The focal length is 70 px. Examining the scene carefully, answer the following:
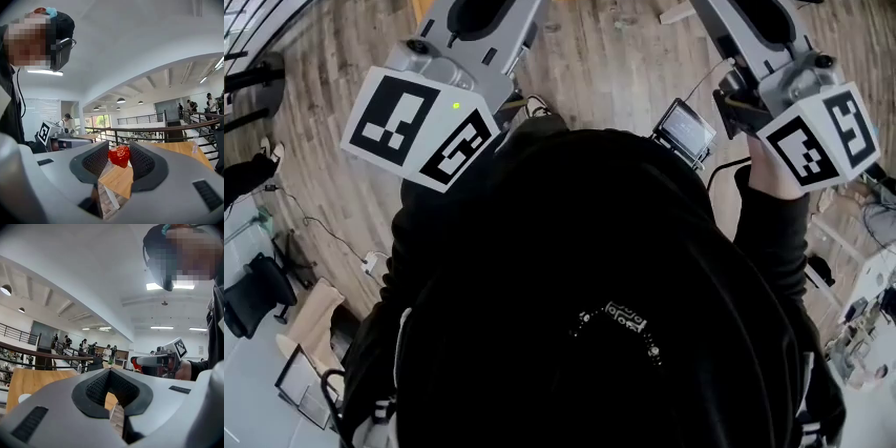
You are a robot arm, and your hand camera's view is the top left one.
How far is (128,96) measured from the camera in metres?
6.086

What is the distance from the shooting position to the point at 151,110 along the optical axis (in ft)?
18.034

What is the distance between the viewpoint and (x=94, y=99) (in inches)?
94.88

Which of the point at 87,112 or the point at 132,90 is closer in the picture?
the point at 132,90

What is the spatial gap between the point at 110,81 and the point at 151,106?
5.256 metres

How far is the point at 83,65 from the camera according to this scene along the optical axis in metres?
2.260

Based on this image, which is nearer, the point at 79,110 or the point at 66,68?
the point at 66,68

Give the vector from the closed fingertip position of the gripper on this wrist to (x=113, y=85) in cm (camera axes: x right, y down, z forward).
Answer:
(2.7, -70.3, 149.7)

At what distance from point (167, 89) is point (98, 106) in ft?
20.040

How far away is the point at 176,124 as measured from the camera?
380.0 cm

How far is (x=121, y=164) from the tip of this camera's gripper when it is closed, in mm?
67

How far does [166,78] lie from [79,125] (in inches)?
230.47

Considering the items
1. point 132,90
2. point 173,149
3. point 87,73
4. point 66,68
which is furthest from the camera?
point 132,90

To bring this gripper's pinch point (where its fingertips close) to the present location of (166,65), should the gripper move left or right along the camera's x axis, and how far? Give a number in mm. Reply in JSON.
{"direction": "right", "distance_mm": 891}

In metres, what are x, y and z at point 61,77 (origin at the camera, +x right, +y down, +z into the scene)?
(-2.200, -1.489, 2.389)

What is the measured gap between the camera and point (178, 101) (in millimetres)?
3888

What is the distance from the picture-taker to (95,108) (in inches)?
209.04

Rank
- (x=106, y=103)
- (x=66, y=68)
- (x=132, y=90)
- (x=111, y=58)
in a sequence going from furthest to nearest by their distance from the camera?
(x=106, y=103) → (x=132, y=90) → (x=66, y=68) → (x=111, y=58)

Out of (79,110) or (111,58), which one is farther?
(79,110)

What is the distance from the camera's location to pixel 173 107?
13.850 ft

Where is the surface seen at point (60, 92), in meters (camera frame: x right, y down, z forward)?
(-2.172, -0.819, 2.398)

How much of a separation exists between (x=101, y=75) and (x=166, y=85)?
210.00 inches

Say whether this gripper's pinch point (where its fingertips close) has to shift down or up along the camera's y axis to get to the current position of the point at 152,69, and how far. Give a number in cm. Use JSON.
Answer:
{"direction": "up", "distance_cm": 81.0}

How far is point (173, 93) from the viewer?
3.970m

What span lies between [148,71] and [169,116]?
568.7 centimetres

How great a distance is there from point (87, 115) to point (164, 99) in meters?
7.010

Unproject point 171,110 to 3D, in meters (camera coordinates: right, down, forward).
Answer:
(5.010, -0.100, 4.411)
